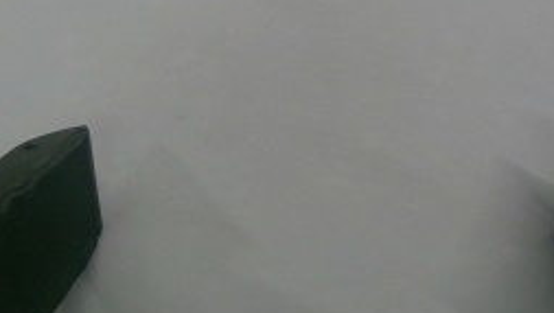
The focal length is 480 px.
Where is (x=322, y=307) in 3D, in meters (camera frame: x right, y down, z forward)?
(0.008, 0.027, 0.089)

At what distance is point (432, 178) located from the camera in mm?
98

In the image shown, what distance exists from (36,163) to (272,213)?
0.045 meters

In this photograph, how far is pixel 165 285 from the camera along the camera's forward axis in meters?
0.091

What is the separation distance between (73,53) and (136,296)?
0.059 m

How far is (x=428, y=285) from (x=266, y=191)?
0.036m

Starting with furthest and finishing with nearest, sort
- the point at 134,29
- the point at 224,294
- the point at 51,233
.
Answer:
the point at 134,29 > the point at 224,294 > the point at 51,233

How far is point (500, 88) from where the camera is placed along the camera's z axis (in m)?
0.108

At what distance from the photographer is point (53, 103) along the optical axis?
10.7cm

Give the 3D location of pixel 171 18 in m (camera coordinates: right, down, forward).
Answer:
(-0.026, -0.034, 0.116)

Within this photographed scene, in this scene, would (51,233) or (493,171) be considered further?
(493,171)

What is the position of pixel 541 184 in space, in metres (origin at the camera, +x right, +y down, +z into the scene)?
(0.055, 0.006, 0.098)

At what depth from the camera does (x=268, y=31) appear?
0.114 metres

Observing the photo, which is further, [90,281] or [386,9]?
[386,9]

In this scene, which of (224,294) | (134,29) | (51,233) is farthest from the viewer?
(134,29)

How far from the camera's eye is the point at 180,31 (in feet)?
0.375

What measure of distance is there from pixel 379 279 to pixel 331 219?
1.4cm

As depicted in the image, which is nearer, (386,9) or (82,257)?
(82,257)

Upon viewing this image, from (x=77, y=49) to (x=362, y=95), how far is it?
68 mm

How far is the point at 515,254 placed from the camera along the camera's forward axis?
92 mm

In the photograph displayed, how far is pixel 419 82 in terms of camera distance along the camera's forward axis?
4.26 inches

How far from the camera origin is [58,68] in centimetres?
11.1
